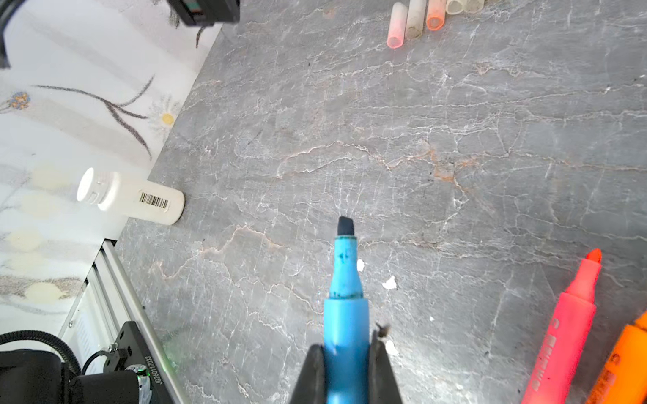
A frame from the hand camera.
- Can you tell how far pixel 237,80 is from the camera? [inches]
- 17.3 in
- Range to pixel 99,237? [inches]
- 21.7 in
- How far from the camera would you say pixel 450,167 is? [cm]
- 20.6 cm
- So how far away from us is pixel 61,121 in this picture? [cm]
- 47.0 cm
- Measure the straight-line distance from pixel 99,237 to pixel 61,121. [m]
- 0.192 m
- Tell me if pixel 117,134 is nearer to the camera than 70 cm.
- Yes
